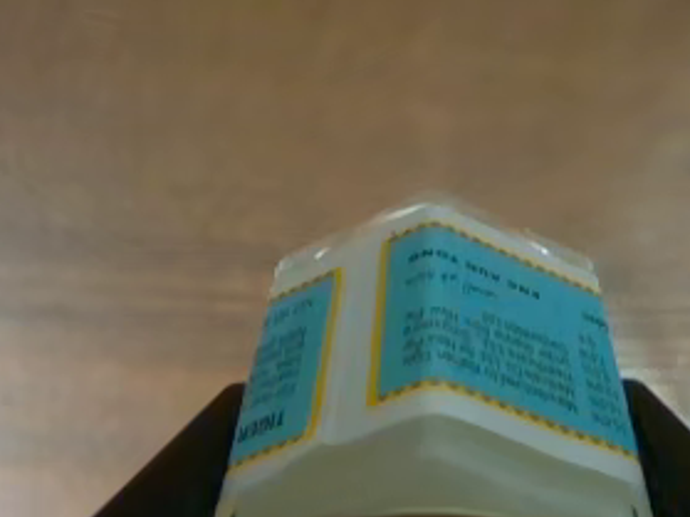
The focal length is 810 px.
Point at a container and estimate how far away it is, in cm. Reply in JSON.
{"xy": [436, 451], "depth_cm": 6.5}
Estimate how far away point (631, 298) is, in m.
0.283
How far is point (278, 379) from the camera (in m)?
0.079
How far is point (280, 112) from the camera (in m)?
0.258
